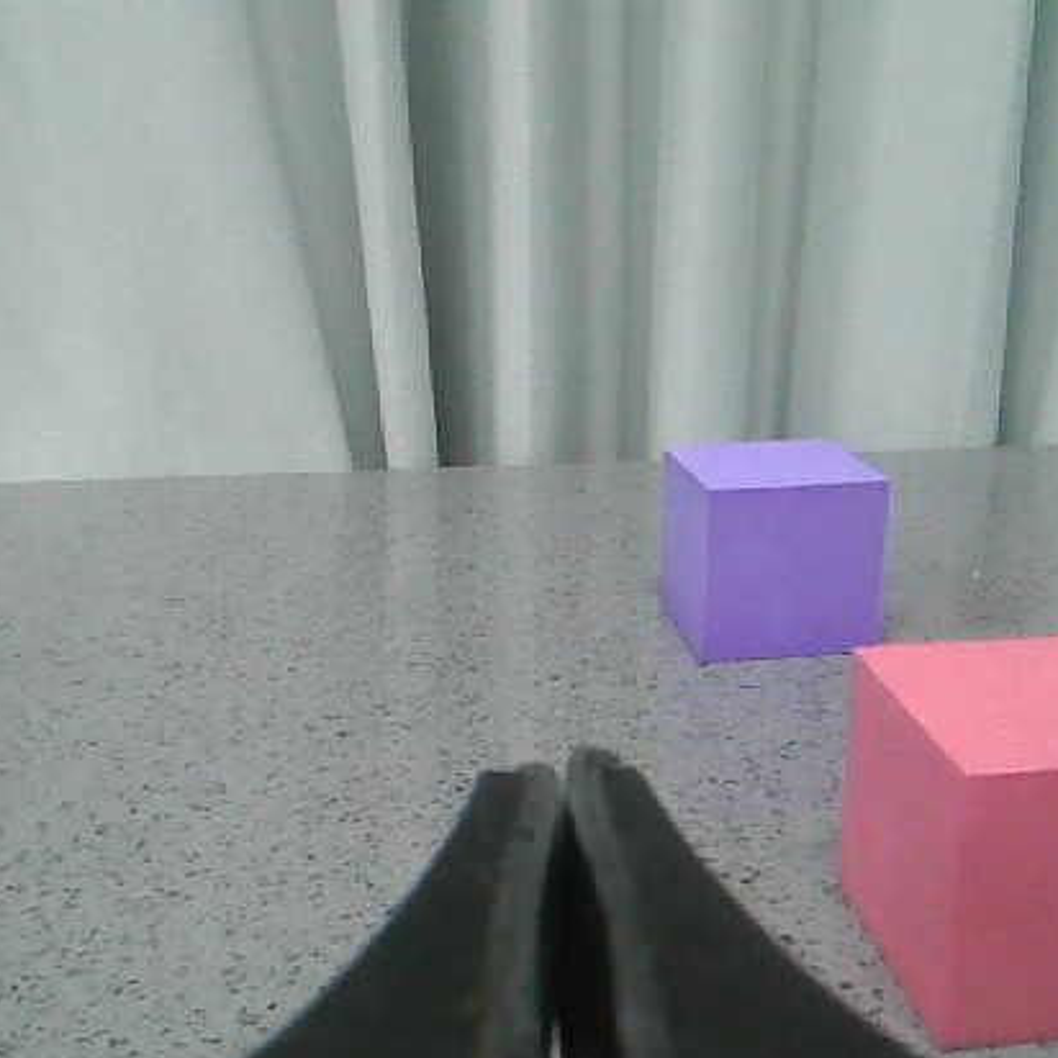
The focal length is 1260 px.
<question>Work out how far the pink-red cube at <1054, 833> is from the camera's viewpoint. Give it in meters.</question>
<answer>0.228</answer>
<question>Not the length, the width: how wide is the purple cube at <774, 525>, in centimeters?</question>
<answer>7.7</answer>
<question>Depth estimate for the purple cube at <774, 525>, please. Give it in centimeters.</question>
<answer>40.1</answer>
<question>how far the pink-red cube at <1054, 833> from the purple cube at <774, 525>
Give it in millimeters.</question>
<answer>184</answer>
